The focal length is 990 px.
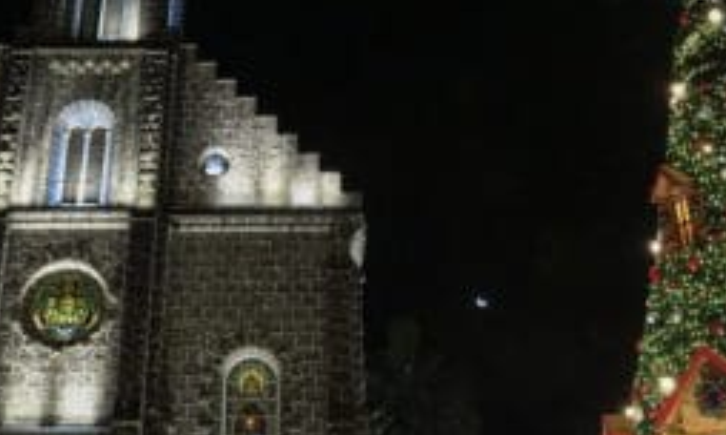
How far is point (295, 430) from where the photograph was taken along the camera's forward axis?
68.2 feet

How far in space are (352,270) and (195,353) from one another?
153 inches

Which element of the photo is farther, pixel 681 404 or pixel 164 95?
pixel 164 95

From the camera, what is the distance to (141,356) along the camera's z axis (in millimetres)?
20738

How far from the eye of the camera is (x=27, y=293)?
2182cm

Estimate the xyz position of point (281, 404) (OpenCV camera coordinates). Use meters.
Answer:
(-1.73, 3.93, 21.07)

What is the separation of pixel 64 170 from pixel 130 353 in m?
5.15

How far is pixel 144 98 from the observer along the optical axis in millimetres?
23213

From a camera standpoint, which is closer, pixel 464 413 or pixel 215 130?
pixel 215 130

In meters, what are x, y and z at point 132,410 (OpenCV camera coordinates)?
(-4.65, 3.87, 20.11)

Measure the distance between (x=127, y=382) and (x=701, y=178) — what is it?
11.9 meters

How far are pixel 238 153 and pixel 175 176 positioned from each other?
61.5 inches

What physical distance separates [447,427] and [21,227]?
2167 centimetres

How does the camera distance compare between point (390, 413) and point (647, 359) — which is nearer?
point (647, 359)

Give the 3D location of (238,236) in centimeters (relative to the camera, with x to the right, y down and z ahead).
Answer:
(-283, 40, 2242)

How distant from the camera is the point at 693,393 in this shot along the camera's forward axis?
15.3 m

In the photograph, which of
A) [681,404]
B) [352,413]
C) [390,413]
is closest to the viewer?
[681,404]

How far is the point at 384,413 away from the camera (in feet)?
128

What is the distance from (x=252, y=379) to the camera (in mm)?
21555

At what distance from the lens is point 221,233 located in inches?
883

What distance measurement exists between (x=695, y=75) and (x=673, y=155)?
1480 mm

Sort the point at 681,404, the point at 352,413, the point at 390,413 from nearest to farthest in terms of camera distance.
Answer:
the point at 681,404, the point at 352,413, the point at 390,413

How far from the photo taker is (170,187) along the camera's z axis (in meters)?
22.7
